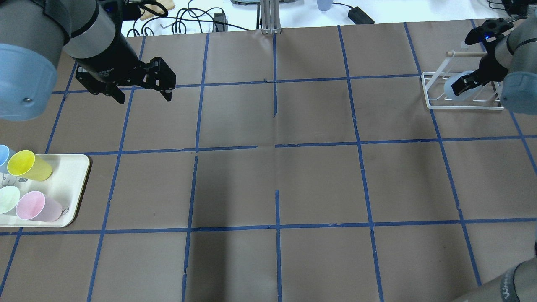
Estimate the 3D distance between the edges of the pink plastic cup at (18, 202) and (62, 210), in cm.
10.2
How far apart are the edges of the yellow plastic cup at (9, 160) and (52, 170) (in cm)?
10.4
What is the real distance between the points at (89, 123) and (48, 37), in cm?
76.4
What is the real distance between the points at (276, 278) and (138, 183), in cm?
47.8
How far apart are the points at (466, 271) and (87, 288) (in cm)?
94.7
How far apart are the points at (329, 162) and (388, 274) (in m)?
0.321
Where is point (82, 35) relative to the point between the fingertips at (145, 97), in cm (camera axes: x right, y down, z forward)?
1.1, -3.8, -20.8
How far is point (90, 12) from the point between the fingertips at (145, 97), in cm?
22.3
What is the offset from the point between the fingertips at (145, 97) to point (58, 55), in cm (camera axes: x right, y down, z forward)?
2.3, 0.5, -26.5
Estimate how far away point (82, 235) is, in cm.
80.3
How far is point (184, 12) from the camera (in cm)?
121.4
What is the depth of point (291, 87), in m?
0.968
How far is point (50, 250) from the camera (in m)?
0.796
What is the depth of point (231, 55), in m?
1.039
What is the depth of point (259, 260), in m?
0.751
